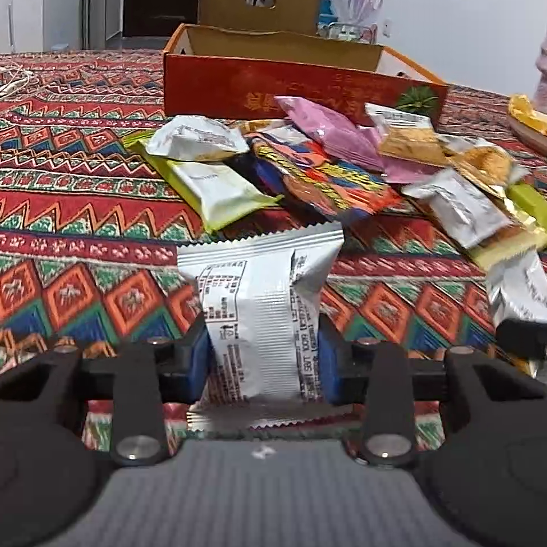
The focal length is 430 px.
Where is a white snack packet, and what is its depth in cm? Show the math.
Location: (190, 137)
Opposite edges: (151, 136), (244, 140)
Size in pixels = √((244 - 151)² + (140 - 136)²) = 93 px
Actual size ≈ 7.3 cm
Depth = focal length × actual size / size in pixels = 430 × 7.3 / 93 = 33.8 cm
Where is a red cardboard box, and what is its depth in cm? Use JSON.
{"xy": [215, 72], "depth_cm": 42.6}
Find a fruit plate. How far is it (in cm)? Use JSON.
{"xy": [530, 137], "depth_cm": 51.8}
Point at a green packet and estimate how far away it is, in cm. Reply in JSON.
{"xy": [527, 199], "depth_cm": 33.9}
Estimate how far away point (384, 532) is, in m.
0.04
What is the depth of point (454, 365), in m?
0.09
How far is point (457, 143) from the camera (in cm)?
38.9
